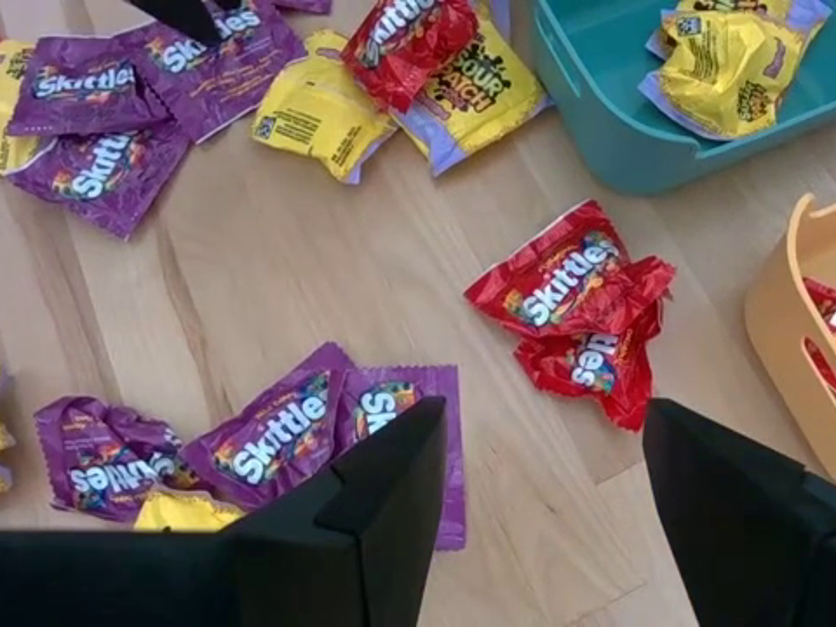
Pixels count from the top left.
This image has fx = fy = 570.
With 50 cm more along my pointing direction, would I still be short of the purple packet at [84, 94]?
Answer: No
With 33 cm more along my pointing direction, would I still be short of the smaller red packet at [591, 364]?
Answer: No
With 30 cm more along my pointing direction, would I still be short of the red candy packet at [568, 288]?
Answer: No
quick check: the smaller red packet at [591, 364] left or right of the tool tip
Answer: Right
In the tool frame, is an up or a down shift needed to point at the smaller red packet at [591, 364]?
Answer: Down
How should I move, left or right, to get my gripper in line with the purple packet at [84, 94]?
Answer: Left
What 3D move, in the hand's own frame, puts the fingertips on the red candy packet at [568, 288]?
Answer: 2.5 cm to the right, 2.3 cm down, 15.3 cm forward
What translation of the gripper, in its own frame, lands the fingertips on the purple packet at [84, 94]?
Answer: 23.0 cm to the left, 6.3 cm up, 22.7 cm forward
